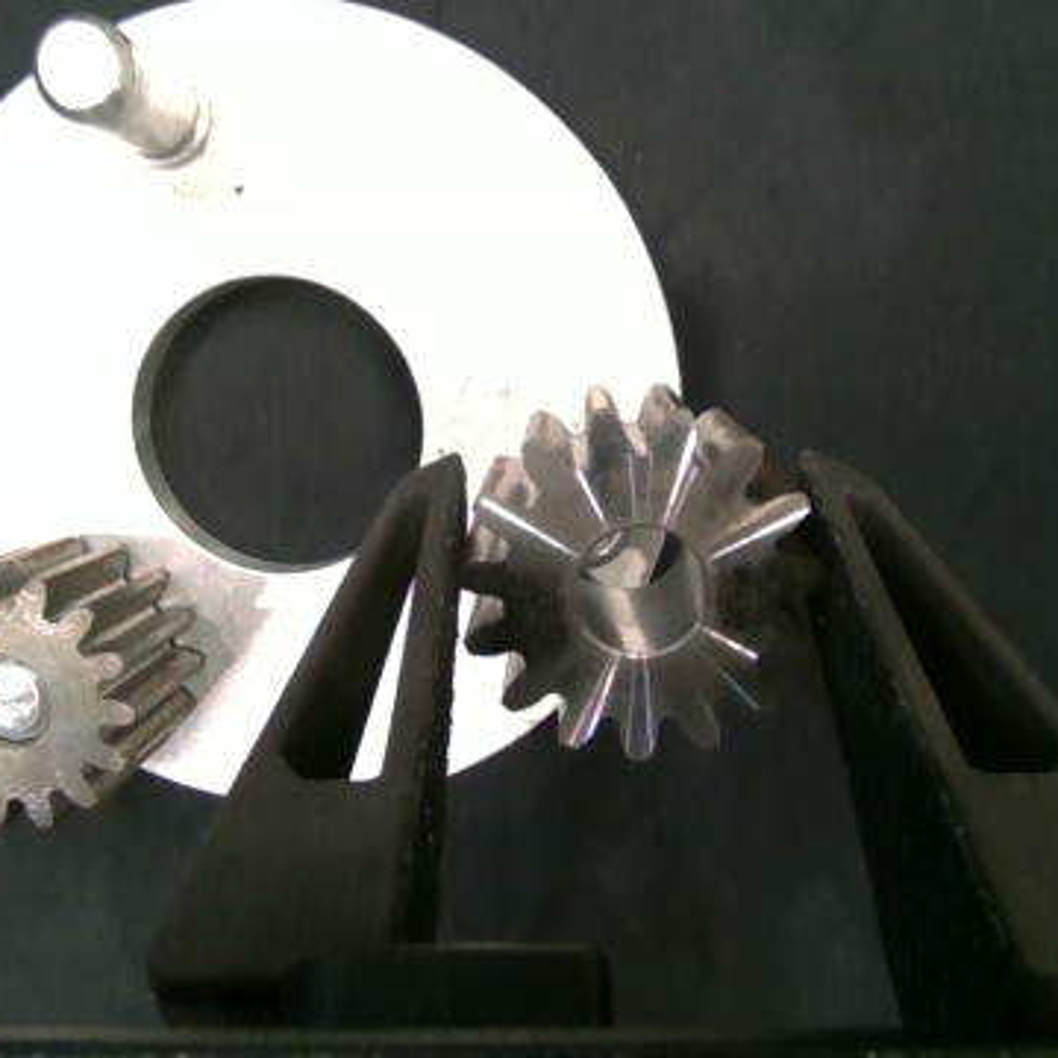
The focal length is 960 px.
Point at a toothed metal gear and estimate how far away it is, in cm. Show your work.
Location: (621, 559)
Opposite edges: (587, 740), (668, 391)
Span in the image = √((668 - 587)² + (740 - 391)²) = 358 px
True span ≈ 4.2 cm
Depth = focal length · true span / span in the image = 960 · 4.2 / 358 = 11.3 cm
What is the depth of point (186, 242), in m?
0.157
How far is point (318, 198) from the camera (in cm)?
15.5
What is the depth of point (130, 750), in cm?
14.8
